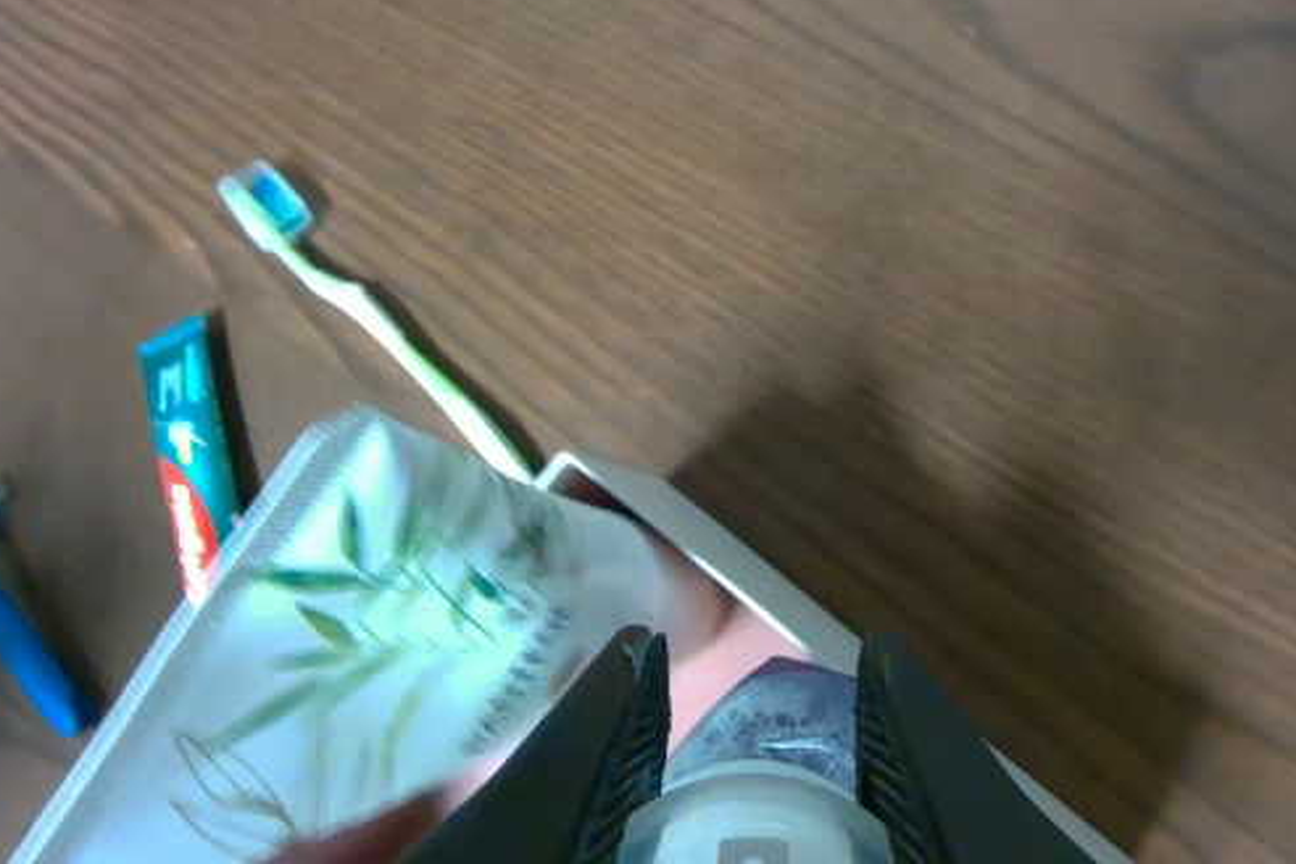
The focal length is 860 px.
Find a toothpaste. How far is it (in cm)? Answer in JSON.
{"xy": [198, 491], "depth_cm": 31.8}
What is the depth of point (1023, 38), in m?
0.311
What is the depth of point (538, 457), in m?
0.315
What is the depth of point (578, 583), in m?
0.159
